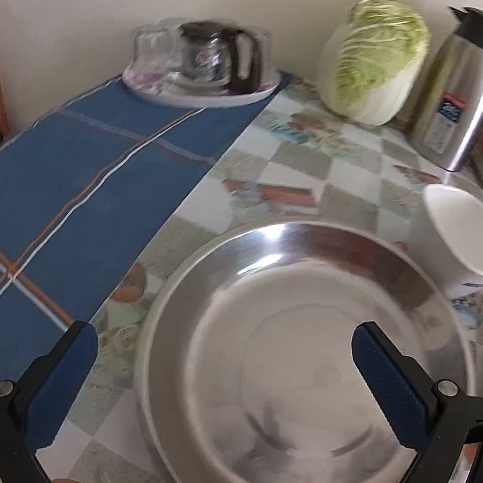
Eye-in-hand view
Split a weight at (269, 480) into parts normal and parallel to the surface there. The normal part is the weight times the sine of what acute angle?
88 degrees

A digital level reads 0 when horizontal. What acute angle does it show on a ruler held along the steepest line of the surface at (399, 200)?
0 degrees

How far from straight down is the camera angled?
40 degrees

